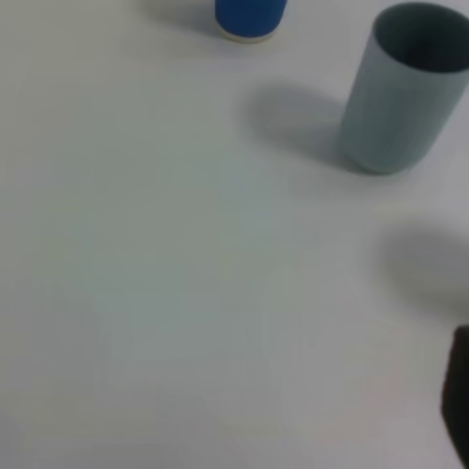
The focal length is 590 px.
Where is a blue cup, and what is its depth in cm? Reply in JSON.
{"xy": [249, 18], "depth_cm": 44.1}
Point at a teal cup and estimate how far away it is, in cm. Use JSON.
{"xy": [405, 88], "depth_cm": 32.9}
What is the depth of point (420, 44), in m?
0.35
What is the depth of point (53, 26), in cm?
48.1
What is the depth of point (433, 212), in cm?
38.2
